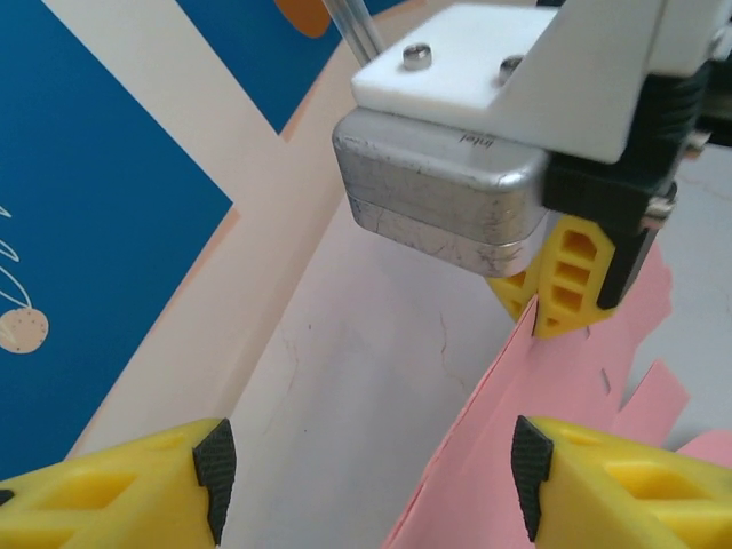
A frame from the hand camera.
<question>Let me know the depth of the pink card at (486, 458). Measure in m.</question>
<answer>The pink card at (486, 458) sits about 0.163 m away.</answer>
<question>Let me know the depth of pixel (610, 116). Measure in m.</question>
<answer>Its depth is about 0.069 m.</answer>
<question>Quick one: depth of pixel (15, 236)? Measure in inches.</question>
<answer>Around 13.9 in.</answer>
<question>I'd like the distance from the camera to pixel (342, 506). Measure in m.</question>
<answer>About 0.361 m.</answer>
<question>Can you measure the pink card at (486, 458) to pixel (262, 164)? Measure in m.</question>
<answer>About 0.485 m.</answer>
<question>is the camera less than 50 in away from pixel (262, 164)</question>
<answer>Yep.</answer>
